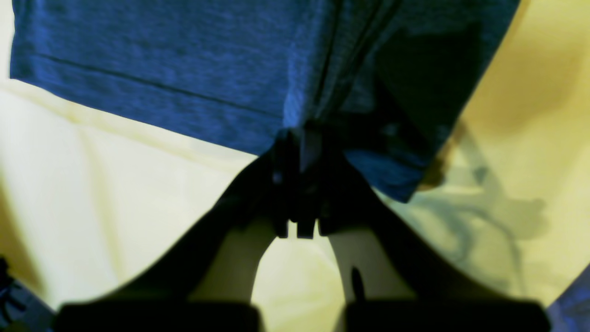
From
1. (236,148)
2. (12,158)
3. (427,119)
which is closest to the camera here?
(427,119)

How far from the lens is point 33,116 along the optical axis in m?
0.227

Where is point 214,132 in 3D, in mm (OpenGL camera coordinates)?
(-58, 25, -169)

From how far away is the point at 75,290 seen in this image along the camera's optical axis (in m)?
0.392

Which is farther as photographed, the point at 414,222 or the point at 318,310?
the point at 318,310

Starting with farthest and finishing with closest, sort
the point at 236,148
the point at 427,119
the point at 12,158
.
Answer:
the point at 12,158
the point at 236,148
the point at 427,119

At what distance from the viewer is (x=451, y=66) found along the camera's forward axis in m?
0.111

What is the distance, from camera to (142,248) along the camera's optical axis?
0.270 metres

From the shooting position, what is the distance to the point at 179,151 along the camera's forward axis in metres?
0.189

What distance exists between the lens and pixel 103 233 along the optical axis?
28.3 cm

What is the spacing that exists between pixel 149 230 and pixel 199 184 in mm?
100

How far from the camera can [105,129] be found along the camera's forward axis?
204mm

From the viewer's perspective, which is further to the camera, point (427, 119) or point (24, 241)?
point (24, 241)

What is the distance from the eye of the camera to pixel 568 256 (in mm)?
137

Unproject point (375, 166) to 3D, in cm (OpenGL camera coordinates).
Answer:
(4.2, 0.1, -14.0)

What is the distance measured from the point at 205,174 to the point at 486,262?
7.82 inches

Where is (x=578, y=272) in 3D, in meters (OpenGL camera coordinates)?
(0.159, -0.059, -0.139)

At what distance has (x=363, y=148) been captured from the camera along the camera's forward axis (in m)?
0.139

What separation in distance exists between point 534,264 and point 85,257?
18.30 inches

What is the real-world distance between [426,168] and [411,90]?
0.043 meters

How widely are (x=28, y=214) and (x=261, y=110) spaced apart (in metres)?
0.393

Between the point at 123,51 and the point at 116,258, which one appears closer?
the point at 123,51
